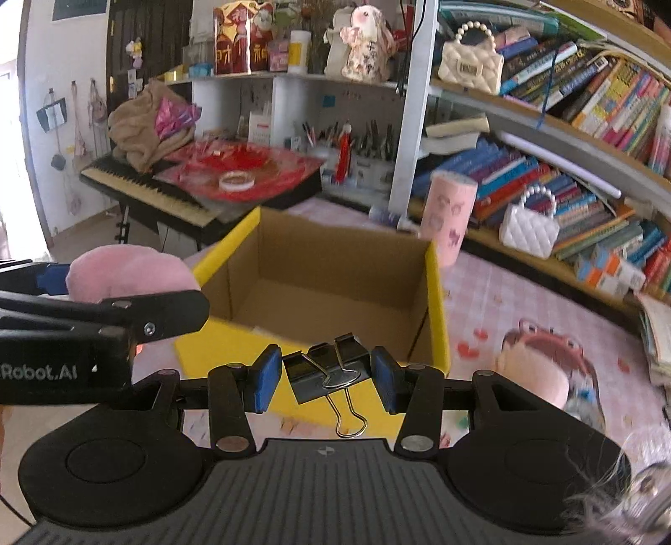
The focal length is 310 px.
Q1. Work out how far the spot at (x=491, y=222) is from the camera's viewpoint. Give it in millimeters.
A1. 623 millimeters

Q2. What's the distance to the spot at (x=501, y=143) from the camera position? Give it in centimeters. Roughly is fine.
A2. 56 centimeters

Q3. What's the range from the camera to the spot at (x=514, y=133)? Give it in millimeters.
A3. 556 millimeters

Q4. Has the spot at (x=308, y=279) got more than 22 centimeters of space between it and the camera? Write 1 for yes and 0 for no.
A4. 1

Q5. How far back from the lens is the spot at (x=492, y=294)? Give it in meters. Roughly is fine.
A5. 0.50 meters

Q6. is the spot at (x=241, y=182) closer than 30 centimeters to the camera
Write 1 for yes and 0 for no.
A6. 0

